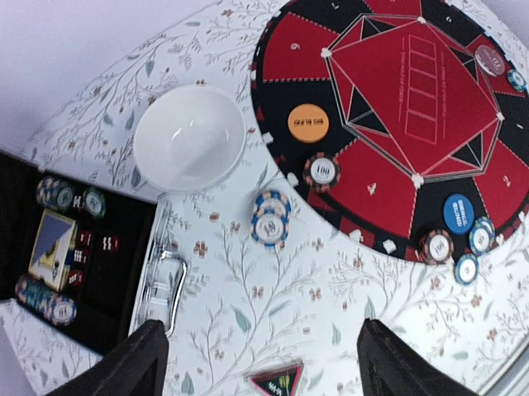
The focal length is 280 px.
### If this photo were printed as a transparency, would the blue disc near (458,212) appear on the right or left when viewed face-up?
Right.

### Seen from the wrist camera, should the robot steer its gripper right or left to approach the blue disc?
Right.

